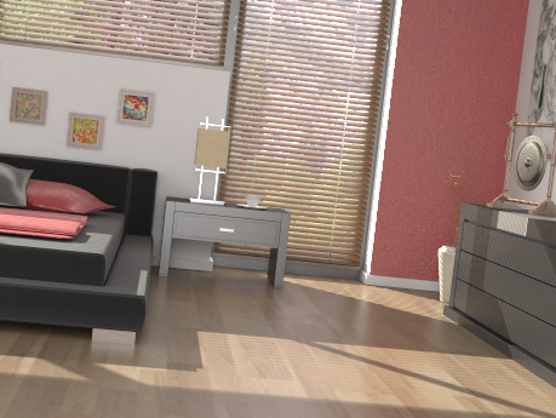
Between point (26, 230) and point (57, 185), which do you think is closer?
point (26, 230)

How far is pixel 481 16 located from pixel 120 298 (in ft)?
11.7

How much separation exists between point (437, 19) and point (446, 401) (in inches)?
138

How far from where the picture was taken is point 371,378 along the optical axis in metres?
3.87

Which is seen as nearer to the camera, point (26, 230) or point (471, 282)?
point (26, 230)

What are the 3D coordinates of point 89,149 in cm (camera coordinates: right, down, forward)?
(-111, -35, 634)

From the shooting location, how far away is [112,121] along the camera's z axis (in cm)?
635

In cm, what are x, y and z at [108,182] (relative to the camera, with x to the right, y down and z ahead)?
(-97, -15, 618)

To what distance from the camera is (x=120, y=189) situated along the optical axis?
20.3ft

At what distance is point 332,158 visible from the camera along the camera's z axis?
6839 millimetres

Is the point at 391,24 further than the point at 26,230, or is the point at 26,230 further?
the point at 391,24

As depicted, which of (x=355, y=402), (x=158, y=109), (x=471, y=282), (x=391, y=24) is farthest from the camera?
(x=391, y=24)

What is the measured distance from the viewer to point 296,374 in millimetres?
3790

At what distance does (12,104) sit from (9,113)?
5 centimetres

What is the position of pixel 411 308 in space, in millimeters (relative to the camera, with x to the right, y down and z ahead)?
(724, 540, 5821)

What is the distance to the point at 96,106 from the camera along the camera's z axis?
6327 mm

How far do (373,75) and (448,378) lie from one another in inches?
123

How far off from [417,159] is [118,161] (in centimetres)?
183

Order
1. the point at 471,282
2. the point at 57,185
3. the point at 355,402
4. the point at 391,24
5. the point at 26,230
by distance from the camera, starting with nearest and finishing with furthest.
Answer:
the point at 355,402, the point at 26,230, the point at 471,282, the point at 57,185, the point at 391,24

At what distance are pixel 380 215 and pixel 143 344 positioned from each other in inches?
114

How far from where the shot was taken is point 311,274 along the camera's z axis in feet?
22.5

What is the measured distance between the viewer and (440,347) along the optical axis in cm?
469

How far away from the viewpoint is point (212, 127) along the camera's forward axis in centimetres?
641
